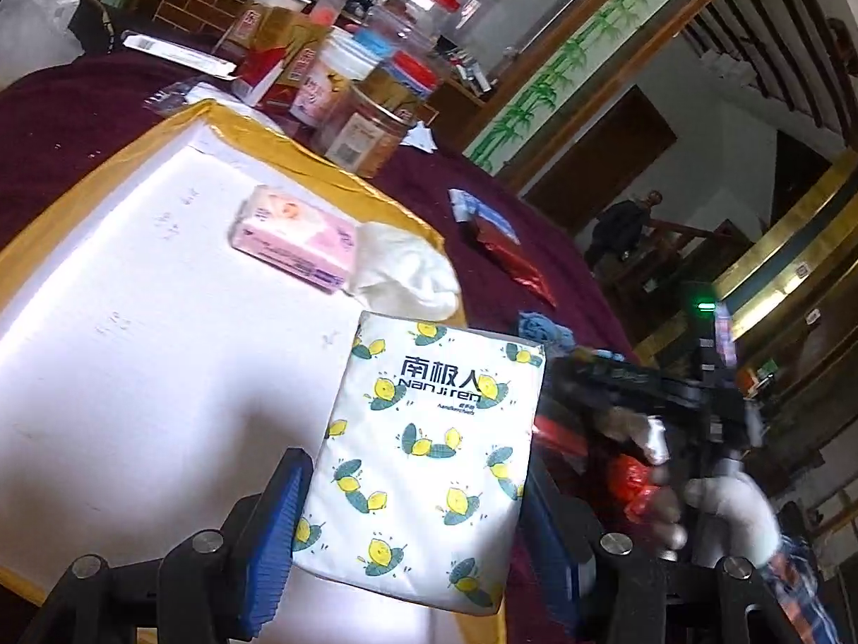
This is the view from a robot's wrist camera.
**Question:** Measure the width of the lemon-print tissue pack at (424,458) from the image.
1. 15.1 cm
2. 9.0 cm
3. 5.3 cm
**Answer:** 3. 5.3 cm

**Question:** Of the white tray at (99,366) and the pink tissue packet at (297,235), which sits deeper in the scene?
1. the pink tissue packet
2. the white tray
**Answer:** 1. the pink tissue packet

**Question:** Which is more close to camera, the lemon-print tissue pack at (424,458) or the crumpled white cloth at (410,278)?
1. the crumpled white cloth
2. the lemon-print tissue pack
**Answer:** 2. the lemon-print tissue pack

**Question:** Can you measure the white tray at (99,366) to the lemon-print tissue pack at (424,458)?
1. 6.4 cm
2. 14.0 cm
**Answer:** 2. 14.0 cm

